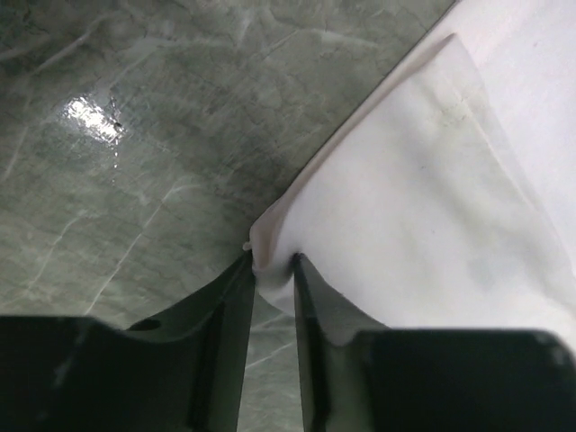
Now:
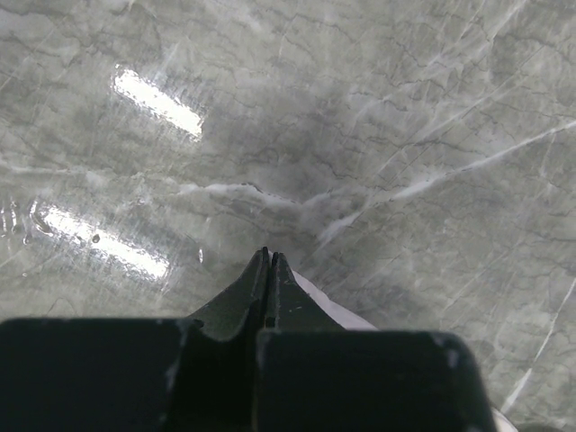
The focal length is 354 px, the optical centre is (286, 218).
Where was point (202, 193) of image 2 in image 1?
out of view
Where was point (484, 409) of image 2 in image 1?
on the gripper
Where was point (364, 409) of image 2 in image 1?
on the gripper
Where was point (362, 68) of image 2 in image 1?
out of view
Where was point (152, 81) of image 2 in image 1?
out of view
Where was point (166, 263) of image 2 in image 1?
out of view
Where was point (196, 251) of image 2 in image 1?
out of view
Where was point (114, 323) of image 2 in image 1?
on the gripper
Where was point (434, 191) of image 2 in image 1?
out of view
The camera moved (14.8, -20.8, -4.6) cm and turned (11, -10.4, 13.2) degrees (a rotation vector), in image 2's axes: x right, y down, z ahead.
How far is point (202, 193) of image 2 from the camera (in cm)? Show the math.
Match in image 1: out of view, so can't triangulate
Estimated depth ~ 14.6 cm
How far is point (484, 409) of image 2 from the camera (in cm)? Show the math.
Match in image 1: it moves with the camera, so can't triangulate
Estimated depth ~ 2.9 cm
